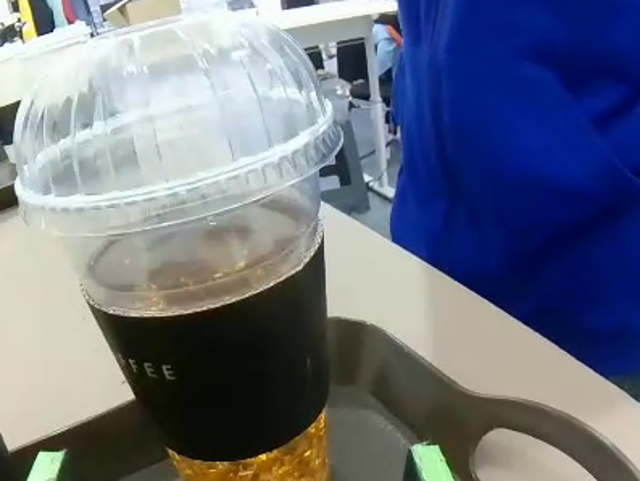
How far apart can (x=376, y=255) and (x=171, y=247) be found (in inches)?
11.02

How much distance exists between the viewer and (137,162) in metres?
0.123

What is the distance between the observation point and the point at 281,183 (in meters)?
0.133

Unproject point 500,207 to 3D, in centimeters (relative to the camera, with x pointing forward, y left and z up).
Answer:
(41.7, -13.3, 2.6)

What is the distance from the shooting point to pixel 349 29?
83.51 inches

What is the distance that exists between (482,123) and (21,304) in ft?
1.196

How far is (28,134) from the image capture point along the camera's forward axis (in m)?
0.129

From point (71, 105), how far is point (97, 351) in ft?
0.808

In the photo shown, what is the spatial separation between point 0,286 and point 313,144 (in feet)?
1.328

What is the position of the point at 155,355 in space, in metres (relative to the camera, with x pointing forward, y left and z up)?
(0.148, 0.043, -0.030)

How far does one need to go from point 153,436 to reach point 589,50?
0.342 m

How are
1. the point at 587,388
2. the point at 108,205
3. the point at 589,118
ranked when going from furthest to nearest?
the point at 589,118 → the point at 587,388 → the point at 108,205

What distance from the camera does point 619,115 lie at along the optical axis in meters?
0.355

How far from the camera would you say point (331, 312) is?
345 mm

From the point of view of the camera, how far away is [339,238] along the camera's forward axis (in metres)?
0.431

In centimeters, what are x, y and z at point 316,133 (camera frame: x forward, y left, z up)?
(13.9, 0.0, 2.6)

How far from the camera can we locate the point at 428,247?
1.654 ft

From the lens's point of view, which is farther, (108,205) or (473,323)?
(473,323)

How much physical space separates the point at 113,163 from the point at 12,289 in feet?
1.212

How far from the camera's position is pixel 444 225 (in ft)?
1.577

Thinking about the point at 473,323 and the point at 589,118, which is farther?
the point at 589,118

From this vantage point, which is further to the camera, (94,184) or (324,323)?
(324,323)

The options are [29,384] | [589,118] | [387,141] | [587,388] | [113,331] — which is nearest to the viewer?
[113,331]
